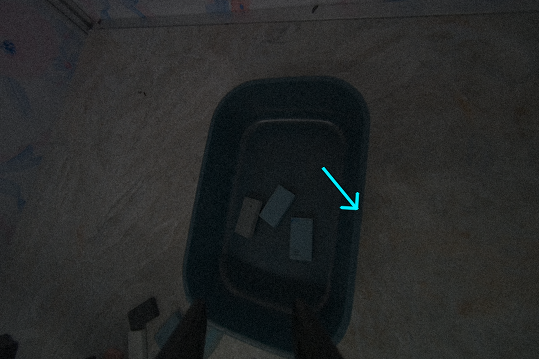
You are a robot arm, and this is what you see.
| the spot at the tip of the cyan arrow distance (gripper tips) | 13.1 centimetres |
